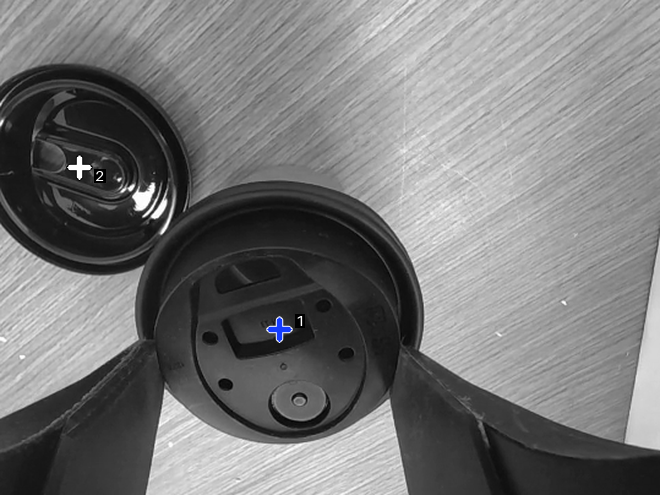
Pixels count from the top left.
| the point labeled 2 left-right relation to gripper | left |
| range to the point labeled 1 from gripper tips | 1.3 centimetres |
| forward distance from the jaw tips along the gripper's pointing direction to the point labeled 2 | 10.0 centimetres |
